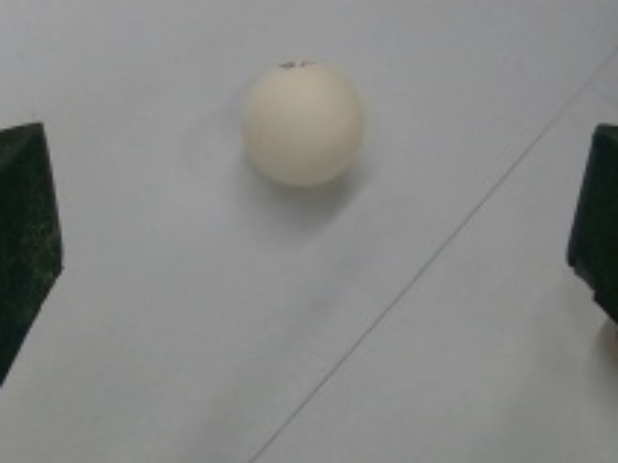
**Question:** What's the distance from my viewpoint to point (411, 159)?
[1] 15.3 centimeters [2] 23.1 centimeters
**Answer:** [2]

**Question:** What's the distance from my viewpoint to point (402, 218)?
[1] 21.9 centimeters [2] 37.1 centimeters [3] 13.0 centimeters [4] 62.6 centimeters
**Answer:** [1]

**Question:** What's the distance from my viewpoint to point (549, 63)?
[1] 41.5 centimeters [2] 26.3 centimeters [3] 103.5 centimeters [4] 65.5 centimeters
**Answer:** [2]

**Question:** What's the distance from my viewpoint to point (449, 30)?
[1] 26.4 centimeters [2] 13.4 centimeters [3] 6.8 centimeters
**Answer:** [1]

**Question:** What's the distance from my viewpoint to point (297, 232)?
[1] 72.9 centimeters [2] 31.9 centimeters [3] 21.1 centimeters [4] 48.2 centimeters
**Answer:** [3]

**Question:** What's the distance from my viewpoint to point (144, 65)?
[1] 5.6 centimeters [2] 23.5 centimeters [3] 11.5 centimeters [4] 48.1 centimeters
**Answer:** [2]

**Question:** How far from the camera would you say point (347, 411) is?
[1] 18.7 centimeters [2] 38.2 centimeters [3] 9.1 centimeters
**Answer:** [1]

**Question:** How long would a straight line from point (549, 63) to point (297, 232) be?
[1] 21.6 centimeters [2] 35.0 centimeters [3] 8.3 centimeters [4] 13.4 centimeters
**Answer:** [4]

